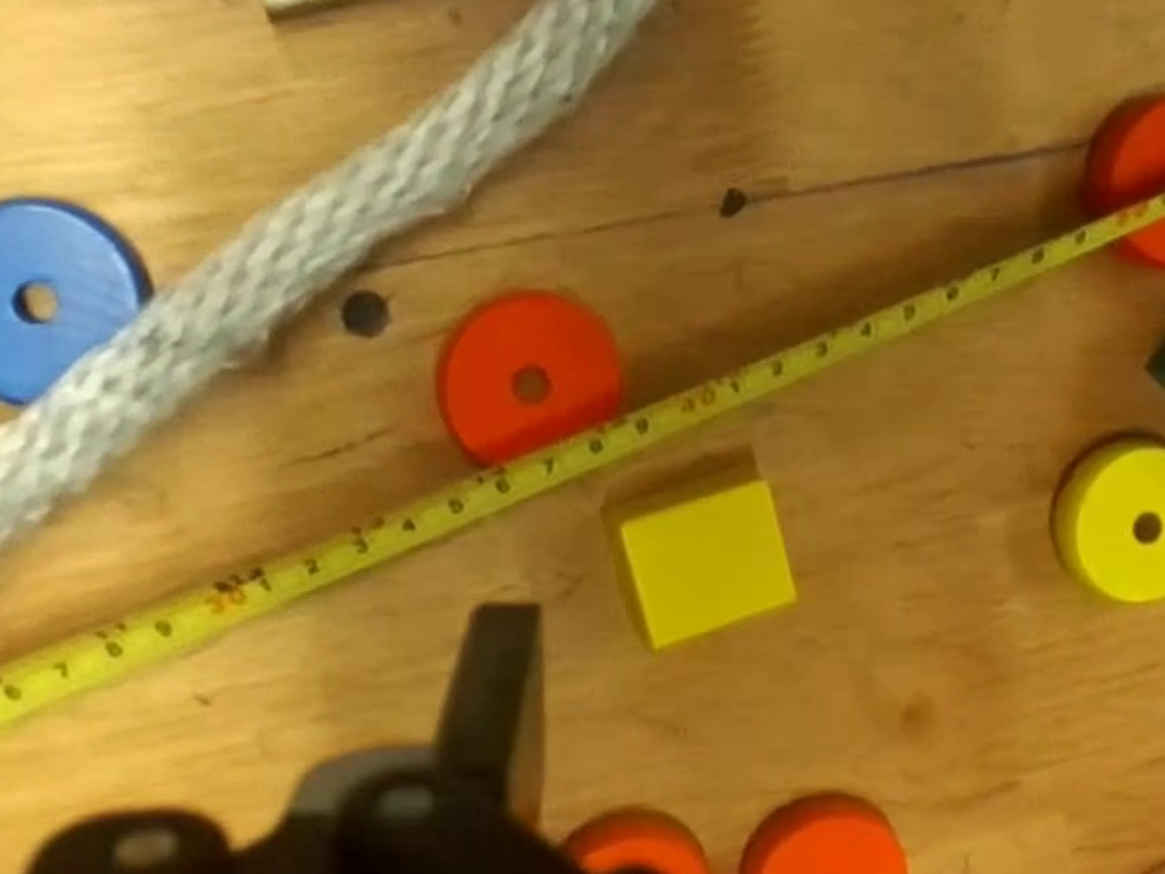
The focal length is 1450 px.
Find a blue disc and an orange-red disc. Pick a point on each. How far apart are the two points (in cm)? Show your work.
Blue disc: at (36, 276), depth ≈ 26.2 cm
Orange-red disc: at (529, 365), depth ≈ 28.7 cm
Offset in the image plane ≈ 8.8 cm
Depth offset = 28.7 - 26.2 = 2.5 cm
Distance = sqrt(offset in the image plane^2 + depth offset^2) = sqrt(8.8^2 + 2.5^2) = 9.1 cm
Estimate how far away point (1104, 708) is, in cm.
33.9
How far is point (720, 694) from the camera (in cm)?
31.7
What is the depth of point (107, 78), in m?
0.267
